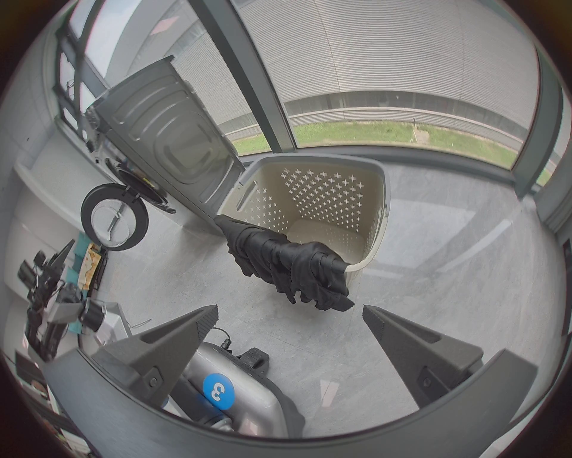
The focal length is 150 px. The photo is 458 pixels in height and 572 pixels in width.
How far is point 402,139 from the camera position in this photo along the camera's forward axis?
2.050 ft

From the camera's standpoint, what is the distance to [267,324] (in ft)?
1.768

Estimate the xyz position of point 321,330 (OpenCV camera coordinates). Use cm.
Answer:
(11.9, 35.1, 46.8)

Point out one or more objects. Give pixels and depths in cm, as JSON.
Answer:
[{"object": "garment", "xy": [280, 262], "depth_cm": 32.7}]

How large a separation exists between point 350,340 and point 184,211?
848mm

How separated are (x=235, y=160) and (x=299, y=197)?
1.481 ft

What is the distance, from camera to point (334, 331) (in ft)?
1.483

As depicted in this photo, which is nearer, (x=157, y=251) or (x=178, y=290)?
(x=178, y=290)

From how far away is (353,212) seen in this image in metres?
0.482

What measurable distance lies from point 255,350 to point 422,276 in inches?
25.17

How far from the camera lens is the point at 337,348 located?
42.1cm

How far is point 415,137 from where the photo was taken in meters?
0.578

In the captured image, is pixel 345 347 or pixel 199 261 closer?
pixel 345 347

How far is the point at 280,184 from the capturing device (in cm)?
52.4

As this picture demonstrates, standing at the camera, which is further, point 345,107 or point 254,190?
point 345,107

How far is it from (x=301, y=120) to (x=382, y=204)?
2.442 feet

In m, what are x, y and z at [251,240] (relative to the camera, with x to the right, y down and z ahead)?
(-0.076, 0.027, 0.335)

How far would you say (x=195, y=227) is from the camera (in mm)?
874
